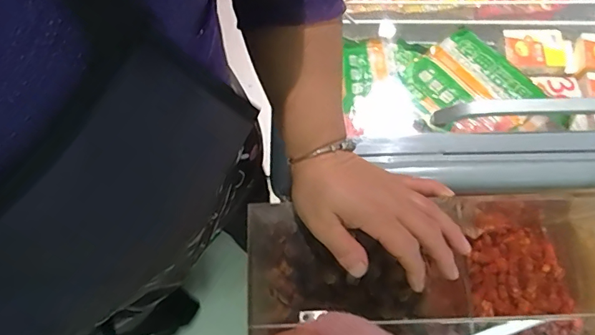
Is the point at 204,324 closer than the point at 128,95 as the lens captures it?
No

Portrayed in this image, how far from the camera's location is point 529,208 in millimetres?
631

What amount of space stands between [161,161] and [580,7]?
3.226ft

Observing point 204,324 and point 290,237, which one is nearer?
point 290,237

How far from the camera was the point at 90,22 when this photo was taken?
0.174 metres

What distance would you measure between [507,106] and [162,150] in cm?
50.8

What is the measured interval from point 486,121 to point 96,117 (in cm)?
71.1

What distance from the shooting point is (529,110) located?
59.2 cm

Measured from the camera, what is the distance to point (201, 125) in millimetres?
232

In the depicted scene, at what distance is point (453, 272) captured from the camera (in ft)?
1.325

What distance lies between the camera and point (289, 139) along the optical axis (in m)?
0.408

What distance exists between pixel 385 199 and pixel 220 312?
0.992m

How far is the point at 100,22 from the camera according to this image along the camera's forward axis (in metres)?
0.175

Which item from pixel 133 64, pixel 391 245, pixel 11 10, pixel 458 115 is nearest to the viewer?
pixel 11 10

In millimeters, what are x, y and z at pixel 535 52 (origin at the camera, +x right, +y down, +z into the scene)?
(439, -213, 828)

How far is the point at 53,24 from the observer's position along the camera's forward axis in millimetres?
170

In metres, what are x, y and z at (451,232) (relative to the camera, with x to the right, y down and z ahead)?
(0.138, 0.057, 0.409)

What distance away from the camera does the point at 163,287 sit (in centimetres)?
48.0

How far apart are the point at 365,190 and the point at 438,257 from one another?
0.086 m

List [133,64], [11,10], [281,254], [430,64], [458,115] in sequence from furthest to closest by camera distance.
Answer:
[430,64], [458,115], [281,254], [133,64], [11,10]

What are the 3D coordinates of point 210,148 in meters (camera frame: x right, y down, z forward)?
(-0.045, -0.010, 0.242)

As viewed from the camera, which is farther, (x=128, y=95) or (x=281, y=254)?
(x=281, y=254)

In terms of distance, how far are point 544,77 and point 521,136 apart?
0.931 feet
